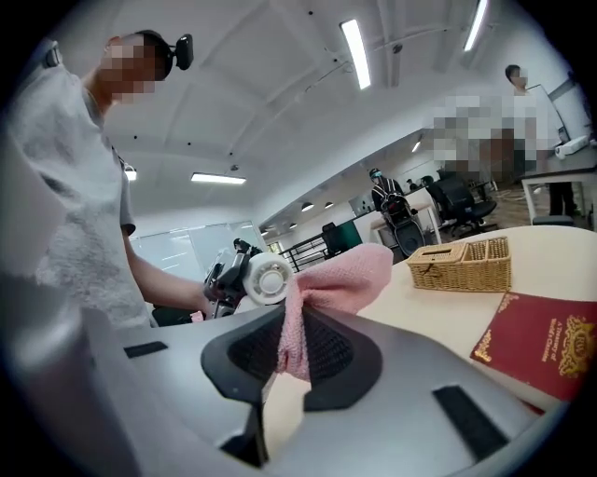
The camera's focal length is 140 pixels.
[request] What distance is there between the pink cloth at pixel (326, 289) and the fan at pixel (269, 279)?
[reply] It's about 0.10 meters.
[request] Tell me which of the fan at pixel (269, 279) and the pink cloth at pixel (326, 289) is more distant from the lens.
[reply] The fan is the farther one.
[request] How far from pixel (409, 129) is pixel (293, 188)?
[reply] Approximately 3.27 meters.
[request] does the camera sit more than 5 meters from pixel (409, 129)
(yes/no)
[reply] no
